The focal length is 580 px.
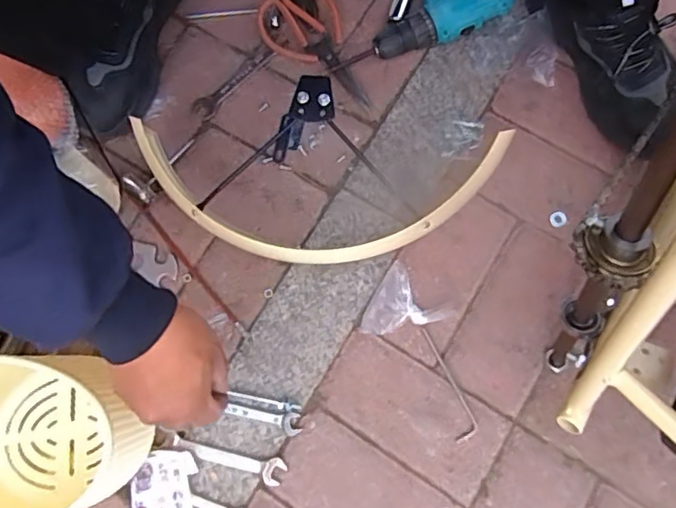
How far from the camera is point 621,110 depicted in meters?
0.608

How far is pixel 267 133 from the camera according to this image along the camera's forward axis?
28.59 inches

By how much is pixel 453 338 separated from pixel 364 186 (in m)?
0.204

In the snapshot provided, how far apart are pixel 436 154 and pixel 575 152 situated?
0.540 ft

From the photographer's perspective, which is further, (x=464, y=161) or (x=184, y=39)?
(x=184, y=39)

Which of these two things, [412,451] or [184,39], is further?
[184,39]

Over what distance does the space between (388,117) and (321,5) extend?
0.175 meters

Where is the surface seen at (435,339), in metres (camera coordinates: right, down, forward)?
(0.112, 0.093, 0.662)

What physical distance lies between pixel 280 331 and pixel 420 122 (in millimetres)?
300

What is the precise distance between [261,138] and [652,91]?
1.514 ft

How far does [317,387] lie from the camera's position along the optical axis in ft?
2.214

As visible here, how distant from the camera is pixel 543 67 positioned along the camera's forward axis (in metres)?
0.641

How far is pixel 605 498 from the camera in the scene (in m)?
0.613

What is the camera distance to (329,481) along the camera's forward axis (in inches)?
25.84

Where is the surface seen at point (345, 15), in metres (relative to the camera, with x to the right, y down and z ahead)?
(0.011, -0.310, 0.715)

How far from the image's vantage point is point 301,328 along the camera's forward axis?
68.7 cm

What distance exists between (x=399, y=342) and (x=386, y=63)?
1.130 ft

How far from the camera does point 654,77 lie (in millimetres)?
587

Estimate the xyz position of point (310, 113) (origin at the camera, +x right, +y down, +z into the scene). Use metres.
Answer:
(-0.029, -0.152, 0.610)

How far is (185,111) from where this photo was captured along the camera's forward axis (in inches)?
29.14

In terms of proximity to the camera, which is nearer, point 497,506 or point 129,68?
point 497,506
